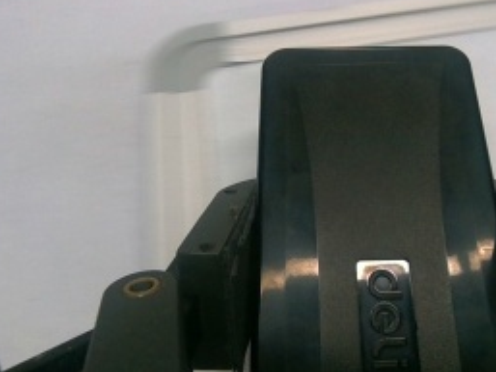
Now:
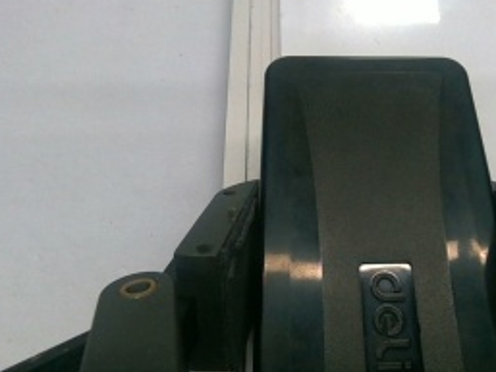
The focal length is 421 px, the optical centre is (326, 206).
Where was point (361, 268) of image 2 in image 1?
moved
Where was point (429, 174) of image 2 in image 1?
moved
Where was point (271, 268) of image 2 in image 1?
moved
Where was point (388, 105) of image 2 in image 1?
moved
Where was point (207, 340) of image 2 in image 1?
on the gripper
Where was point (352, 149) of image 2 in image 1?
moved
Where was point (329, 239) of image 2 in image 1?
moved
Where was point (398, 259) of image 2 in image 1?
moved
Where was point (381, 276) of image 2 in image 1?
moved
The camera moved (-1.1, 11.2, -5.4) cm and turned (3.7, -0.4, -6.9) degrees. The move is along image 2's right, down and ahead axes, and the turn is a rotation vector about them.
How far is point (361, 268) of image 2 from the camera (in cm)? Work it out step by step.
Same point in image 1: it moved, so can't triangulate
Depth ≈ 7.9 cm
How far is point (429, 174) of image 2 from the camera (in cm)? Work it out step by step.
Same point in image 1: it moved, so can't triangulate
Depth ≈ 8.7 cm
